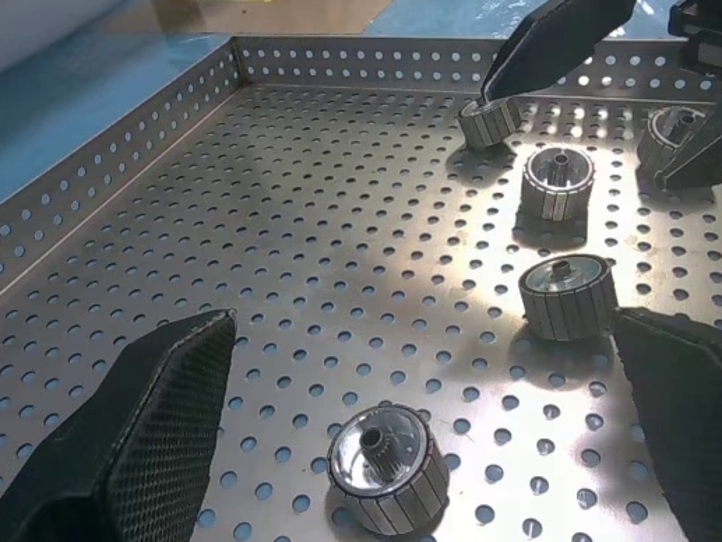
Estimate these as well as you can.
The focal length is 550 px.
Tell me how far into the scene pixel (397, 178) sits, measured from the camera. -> 0.342 meters
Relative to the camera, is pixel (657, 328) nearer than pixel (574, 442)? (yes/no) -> Yes
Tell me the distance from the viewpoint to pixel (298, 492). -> 0.198 meters
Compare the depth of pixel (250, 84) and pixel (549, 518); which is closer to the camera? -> Pixel (549, 518)
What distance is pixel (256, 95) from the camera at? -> 0.473 meters
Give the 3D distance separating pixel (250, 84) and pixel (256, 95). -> 0.028 meters
